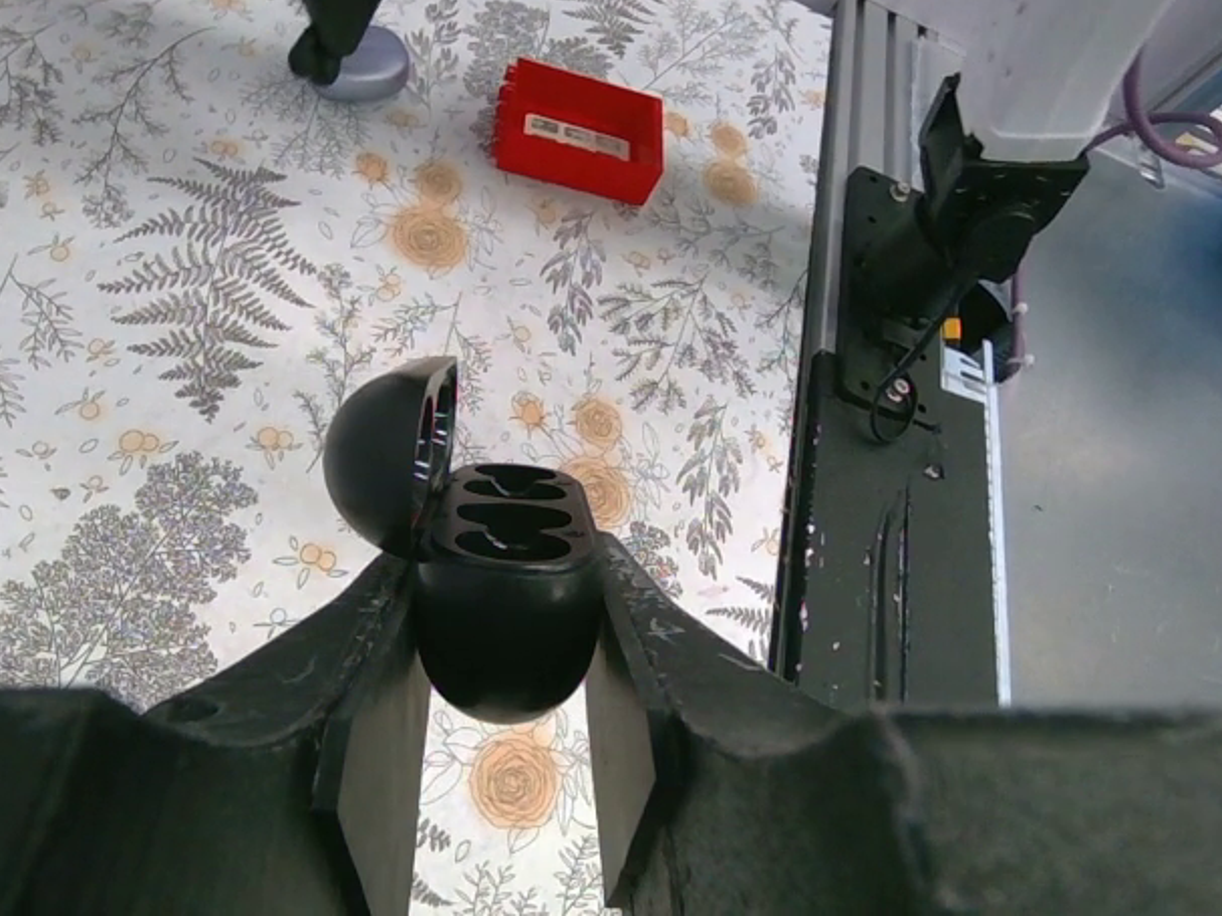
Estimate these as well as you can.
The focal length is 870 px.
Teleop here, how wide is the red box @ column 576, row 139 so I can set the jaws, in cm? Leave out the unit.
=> 10.6
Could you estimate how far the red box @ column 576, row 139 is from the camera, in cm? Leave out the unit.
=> 55.2
